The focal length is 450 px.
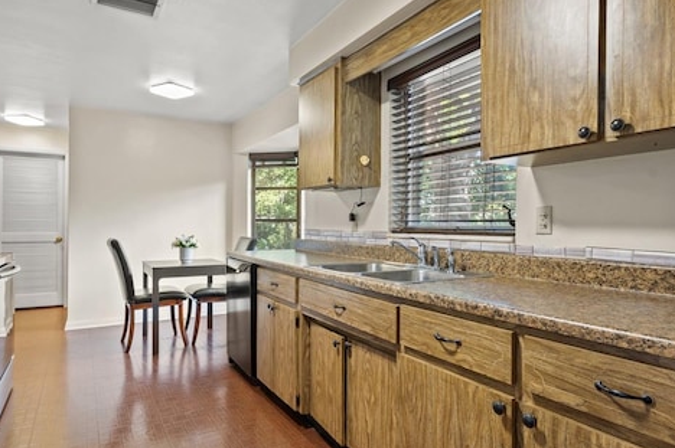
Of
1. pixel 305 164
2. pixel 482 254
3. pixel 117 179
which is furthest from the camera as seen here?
pixel 117 179

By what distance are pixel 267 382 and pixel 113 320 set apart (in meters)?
3.05

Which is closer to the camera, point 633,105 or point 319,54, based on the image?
point 633,105

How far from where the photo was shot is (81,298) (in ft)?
16.3

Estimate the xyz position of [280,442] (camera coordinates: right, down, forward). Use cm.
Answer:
(-30, 116, 238)

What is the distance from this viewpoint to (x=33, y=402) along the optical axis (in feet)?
9.53

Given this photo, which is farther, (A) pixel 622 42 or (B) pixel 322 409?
(B) pixel 322 409

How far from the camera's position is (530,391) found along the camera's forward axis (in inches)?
48.5

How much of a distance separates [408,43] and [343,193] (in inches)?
51.4

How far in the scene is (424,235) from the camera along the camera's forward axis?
265 centimetres

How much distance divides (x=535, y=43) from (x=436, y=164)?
1.11m

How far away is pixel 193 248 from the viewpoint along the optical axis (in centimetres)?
450

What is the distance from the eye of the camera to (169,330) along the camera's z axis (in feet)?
16.0

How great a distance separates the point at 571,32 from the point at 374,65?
1.35 metres

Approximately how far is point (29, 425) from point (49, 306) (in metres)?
4.41

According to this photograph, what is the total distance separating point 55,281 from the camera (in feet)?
20.9

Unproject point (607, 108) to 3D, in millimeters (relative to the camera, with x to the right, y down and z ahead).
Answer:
(817, -348, 1383)

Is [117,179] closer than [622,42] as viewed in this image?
No

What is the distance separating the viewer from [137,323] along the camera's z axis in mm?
5297

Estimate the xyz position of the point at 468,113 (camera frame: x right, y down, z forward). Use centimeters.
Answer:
(69, -58, 241)

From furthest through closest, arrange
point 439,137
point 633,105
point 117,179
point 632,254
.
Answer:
point 117,179 > point 439,137 > point 632,254 > point 633,105

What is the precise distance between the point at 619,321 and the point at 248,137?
480cm

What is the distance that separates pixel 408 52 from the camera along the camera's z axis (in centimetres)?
249
